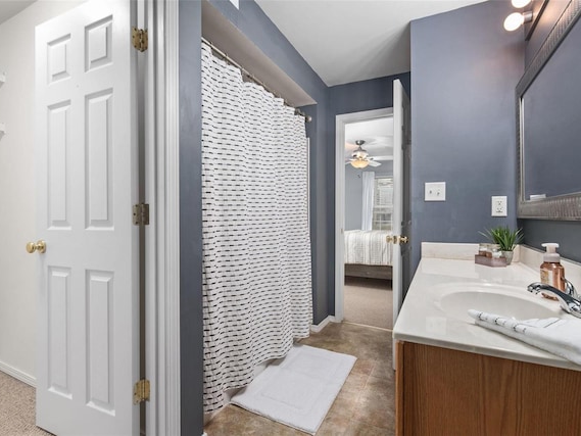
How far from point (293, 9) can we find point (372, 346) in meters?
2.57

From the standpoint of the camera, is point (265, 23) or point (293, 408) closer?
point (293, 408)

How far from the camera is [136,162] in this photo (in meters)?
1.22

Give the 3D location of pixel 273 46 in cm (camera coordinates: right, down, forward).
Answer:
(-12, -119, 201)

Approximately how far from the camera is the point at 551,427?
1.78 ft

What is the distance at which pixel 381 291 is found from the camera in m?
4.07

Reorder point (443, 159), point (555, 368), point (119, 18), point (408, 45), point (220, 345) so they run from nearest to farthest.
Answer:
point (555, 368) → point (119, 18) → point (220, 345) → point (443, 159) → point (408, 45)

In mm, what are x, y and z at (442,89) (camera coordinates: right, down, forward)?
(987, -834, 1858)

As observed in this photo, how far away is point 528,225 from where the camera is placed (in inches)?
62.6

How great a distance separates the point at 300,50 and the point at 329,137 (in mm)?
885

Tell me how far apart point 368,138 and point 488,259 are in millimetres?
4030

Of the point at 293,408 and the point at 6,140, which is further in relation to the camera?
the point at 6,140

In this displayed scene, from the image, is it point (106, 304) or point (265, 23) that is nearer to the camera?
point (106, 304)

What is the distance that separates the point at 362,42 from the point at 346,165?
535 centimetres

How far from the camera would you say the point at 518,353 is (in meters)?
0.56

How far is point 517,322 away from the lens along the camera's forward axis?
0.62 meters

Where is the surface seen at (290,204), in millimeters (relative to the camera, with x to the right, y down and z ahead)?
(2, -106, 2315)

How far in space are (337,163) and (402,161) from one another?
0.88 m

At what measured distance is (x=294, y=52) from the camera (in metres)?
2.31

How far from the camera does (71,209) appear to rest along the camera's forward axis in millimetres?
1370

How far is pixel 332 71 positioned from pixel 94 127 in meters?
2.10

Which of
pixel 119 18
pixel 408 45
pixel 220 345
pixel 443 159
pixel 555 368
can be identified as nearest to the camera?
pixel 555 368

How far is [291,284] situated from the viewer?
237 centimetres
